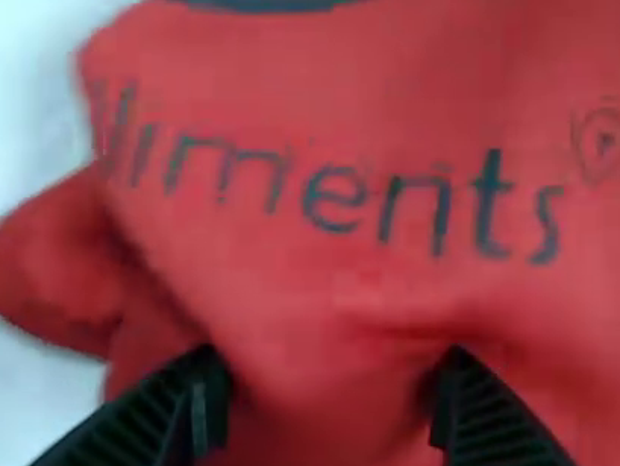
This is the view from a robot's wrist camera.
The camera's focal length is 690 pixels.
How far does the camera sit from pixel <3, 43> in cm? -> 15.0
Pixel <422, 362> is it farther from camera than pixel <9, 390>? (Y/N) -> N
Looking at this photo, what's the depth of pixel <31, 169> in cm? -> 15.9
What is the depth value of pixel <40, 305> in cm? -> 15.5
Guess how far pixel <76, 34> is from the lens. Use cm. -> 15.1
